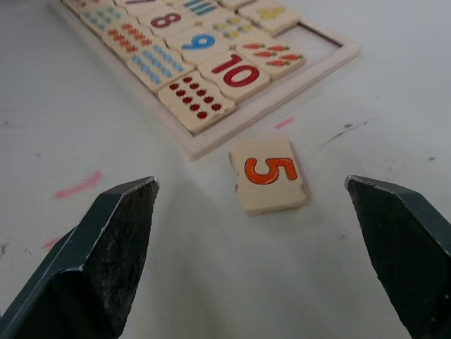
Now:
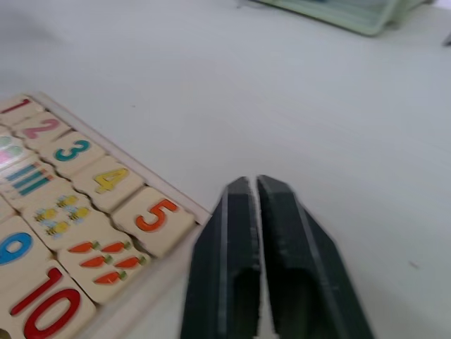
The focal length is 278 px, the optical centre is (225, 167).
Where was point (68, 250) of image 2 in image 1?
[242, 46]
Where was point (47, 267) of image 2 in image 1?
[229, 53]
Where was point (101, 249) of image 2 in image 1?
[267, 48]
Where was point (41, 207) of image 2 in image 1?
[215, 23]
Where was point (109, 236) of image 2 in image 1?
[271, 42]
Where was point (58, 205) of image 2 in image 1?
[227, 22]
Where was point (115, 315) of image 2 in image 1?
[284, 83]
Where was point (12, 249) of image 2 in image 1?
[201, 42]
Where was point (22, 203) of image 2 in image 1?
[200, 19]
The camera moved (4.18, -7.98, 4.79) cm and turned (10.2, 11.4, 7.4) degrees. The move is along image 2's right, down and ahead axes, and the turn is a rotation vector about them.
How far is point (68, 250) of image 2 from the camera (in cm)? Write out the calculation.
Same point in image 1: (242, 46)
Lens distortion: small
Corrected for the turn = (242, 46) rotated by (-10.2, -11.4, -7.4) degrees = (175, 102)
Disparity in y = 102 − 250 = -148 px
Pixels from centre = 102 − 167 = -65 px
Depth = (focal length × move down − pixels from centre × move ahead) ÷ disparity = (278 × (-7.98) − (-65) × 4.79) ÷ (-148) = (-2218.44 − (-311.35)) ÷ (-148) = -1907.09 ÷ (-148) = 12.9 cm
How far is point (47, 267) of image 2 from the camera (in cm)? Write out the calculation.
Same point in image 1: (229, 53)
Lens distortion: small
Corrected for the turn = (229, 53) rotated by (-10.2, -11.4, -7.4) degrees = (163, 110)
Disparity in y = 110 − 267 = -157 px
Pixels from centre = 110 − 167 = -57 px
Depth = (focal length × move down − pixels from centre × move ahead) ÷ disparity = (278 × (-7.98) − (-57) × 4.79) ÷ (-157) = (-2218.44 − (-273.03)) ÷ (-157) = -1945.41 ÷ (-157) = 12.4 cm
